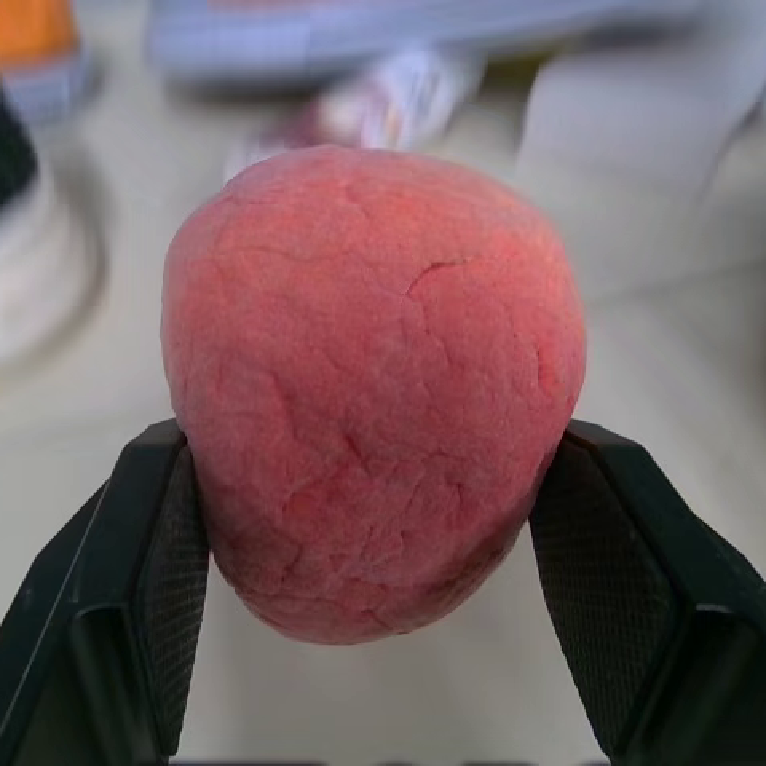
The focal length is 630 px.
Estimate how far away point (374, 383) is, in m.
0.072
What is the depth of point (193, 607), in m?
0.079
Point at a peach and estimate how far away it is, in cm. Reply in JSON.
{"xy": [374, 391], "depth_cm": 7.2}
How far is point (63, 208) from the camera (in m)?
0.211
